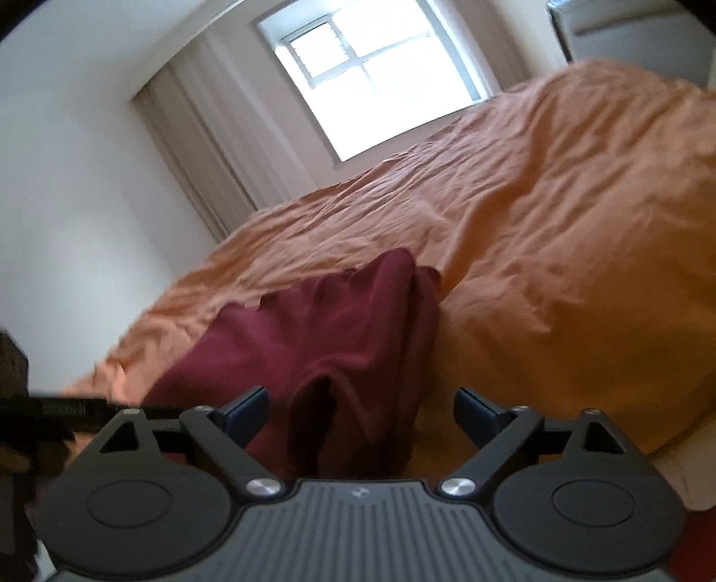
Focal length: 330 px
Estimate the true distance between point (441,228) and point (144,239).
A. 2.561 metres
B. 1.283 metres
A. 2.561 metres
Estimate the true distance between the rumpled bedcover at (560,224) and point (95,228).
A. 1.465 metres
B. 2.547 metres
B. 2.547 metres
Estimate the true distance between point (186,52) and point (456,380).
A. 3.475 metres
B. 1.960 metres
A. 3.475 metres
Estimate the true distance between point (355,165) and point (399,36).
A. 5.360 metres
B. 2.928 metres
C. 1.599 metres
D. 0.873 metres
C. 1.599 metres
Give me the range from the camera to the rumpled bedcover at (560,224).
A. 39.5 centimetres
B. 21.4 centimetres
B. 21.4 centimetres
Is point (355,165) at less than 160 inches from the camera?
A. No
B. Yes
B. Yes
